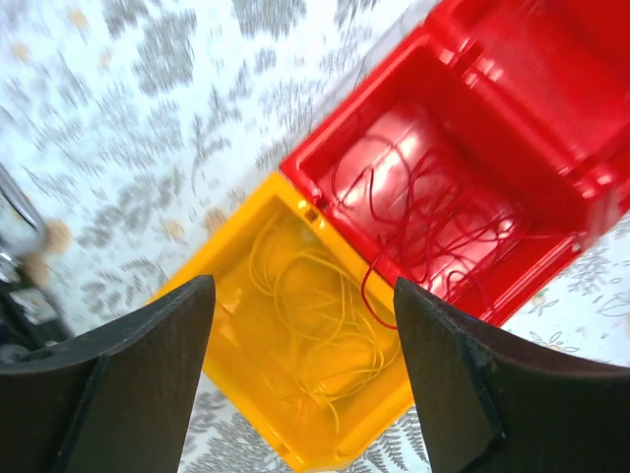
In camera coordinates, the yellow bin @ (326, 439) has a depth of 27.0 centimetres.
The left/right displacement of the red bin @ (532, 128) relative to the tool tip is 12.7 centimetres right.
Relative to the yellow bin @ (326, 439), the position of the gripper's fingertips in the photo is higher.
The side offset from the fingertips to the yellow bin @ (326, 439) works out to 1.5 centimetres right.
